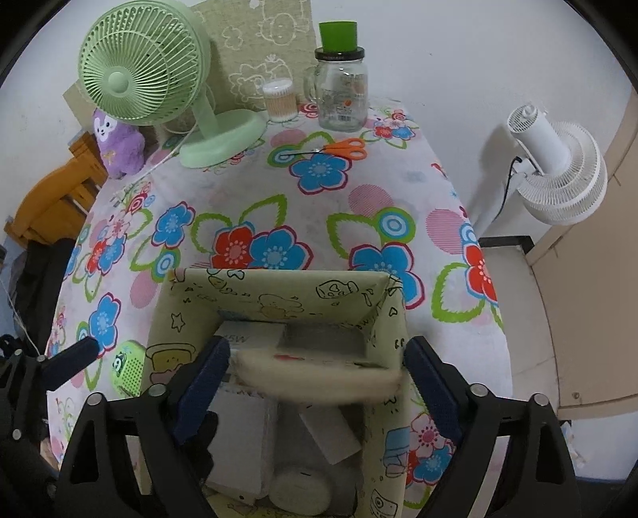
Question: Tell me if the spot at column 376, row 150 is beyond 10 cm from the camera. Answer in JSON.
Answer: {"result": true}

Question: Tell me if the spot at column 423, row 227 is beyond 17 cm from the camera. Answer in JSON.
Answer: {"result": true}

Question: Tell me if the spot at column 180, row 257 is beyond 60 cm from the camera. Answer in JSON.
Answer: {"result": false}

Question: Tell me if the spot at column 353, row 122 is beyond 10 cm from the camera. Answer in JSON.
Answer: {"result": true}

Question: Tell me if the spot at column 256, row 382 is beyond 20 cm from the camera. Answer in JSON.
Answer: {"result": false}

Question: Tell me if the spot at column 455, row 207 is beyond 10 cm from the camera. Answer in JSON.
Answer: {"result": true}

